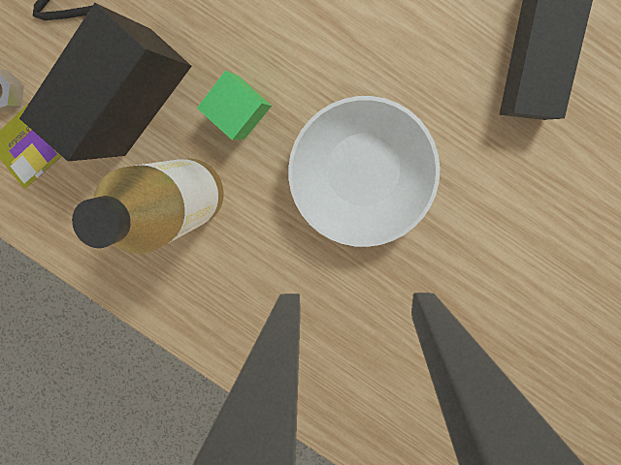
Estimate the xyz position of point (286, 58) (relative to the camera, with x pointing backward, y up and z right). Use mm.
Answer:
(-378, 144, -20)

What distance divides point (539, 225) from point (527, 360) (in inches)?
4.85

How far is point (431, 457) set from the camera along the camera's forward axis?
0.439m

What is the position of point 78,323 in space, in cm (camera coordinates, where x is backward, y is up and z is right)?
(-141.3, -28.1, -71.9)

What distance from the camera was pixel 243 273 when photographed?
0.424 m

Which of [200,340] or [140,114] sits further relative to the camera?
[200,340]

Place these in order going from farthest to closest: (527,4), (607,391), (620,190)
(607,391), (620,190), (527,4)

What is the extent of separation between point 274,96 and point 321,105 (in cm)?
4.1

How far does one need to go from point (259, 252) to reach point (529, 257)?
234 millimetres

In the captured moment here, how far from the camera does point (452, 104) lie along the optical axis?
36.8 centimetres

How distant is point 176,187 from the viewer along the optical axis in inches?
12.54

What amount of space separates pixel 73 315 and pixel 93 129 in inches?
49.85

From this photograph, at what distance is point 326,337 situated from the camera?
16.79 inches

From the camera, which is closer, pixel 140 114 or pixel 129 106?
pixel 129 106

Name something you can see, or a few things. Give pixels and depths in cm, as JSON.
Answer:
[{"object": "bowl", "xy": [364, 170], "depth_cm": 38.5}, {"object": "cube", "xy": [234, 106], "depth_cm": 35.5}, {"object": "box", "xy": [104, 87], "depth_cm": 31.9}, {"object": "card", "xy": [24, 151], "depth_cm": 42.5}, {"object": "bottle", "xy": [148, 205], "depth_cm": 29.4}, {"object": "block", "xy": [544, 58], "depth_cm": 31.7}]

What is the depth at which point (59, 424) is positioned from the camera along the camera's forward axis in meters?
1.506

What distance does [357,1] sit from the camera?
0.361 m

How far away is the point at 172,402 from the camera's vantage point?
1430 mm
